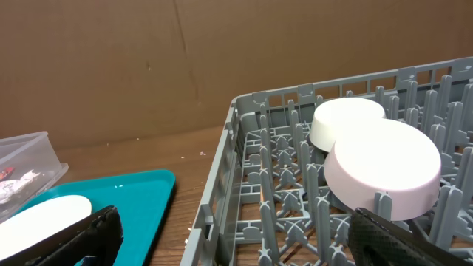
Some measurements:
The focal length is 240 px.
In the left-right direction, the teal tray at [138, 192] is displaced from the claw by 17.9 centimetres to the left.
Depth-wise, along the approach, the teal tray lies in front of the fingers by 28.3 centimetres.
